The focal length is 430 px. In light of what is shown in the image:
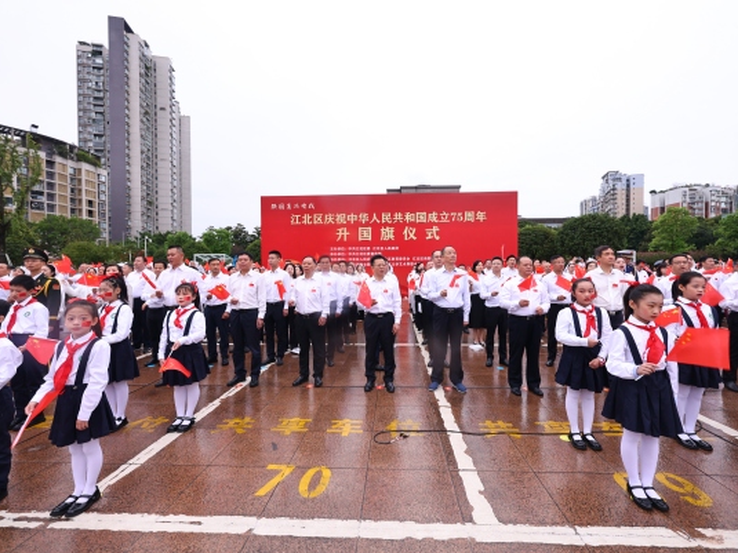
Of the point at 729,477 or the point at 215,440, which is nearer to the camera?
the point at 729,477

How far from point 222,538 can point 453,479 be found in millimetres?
1651

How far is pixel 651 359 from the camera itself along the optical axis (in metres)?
2.78

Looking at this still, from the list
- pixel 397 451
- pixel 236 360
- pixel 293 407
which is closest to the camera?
pixel 397 451

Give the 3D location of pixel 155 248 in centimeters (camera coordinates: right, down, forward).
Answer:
(-2610, -335, 5259)

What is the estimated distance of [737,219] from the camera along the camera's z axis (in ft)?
117

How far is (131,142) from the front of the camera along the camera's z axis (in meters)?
65.6

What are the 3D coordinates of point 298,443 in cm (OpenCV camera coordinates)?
(-64, 153, 392)

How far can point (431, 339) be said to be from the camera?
6128mm

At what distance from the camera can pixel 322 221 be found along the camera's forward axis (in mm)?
13977

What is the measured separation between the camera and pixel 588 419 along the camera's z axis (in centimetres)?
382

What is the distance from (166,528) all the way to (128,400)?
310 centimetres

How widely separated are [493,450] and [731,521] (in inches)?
63.3

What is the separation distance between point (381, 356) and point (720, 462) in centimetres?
503

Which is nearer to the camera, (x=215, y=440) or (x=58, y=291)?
(x=215, y=440)

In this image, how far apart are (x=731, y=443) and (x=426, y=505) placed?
9.98ft

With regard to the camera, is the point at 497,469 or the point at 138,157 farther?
the point at 138,157

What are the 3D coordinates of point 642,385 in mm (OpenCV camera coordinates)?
(1852, 739, 2850)

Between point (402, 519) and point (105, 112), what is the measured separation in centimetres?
8955

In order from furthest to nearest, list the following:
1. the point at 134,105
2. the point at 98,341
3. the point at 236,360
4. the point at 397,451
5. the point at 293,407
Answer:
1. the point at 134,105
2. the point at 236,360
3. the point at 293,407
4. the point at 397,451
5. the point at 98,341

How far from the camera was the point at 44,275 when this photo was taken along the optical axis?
536cm

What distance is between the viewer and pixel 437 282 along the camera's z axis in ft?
18.4

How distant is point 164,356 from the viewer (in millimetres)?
4383
